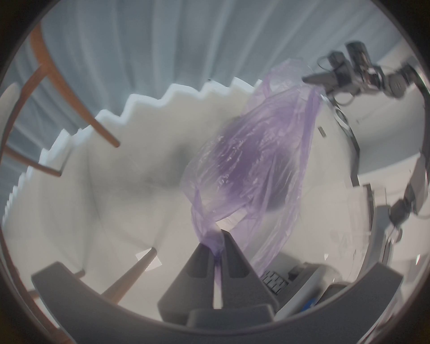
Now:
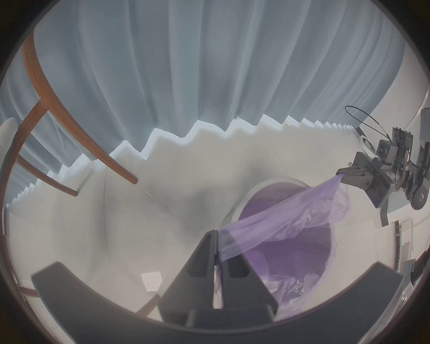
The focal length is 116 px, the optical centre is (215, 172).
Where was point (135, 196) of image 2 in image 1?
[119, 159]
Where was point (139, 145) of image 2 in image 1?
[118, 111]
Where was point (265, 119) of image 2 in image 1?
[237, 81]
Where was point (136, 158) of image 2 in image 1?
[116, 124]
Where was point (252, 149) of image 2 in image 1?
[225, 108]
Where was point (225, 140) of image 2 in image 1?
[200, 101]
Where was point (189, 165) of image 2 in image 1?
[167, 124]
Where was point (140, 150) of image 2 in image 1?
[119, 115]
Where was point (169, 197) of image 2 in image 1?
[152, 153]
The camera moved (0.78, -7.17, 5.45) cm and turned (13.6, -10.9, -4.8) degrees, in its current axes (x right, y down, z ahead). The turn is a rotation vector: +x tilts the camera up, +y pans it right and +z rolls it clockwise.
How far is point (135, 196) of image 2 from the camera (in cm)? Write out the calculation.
Same point in image 1: (119, 159)
Lens distortion: too large to triangulate
Depth: about 36.9 cm
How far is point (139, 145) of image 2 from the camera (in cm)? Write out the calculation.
Same point in image 1: (118, 111)
Lens distortion: too large to triangulate
Depth: about 40.9 cm
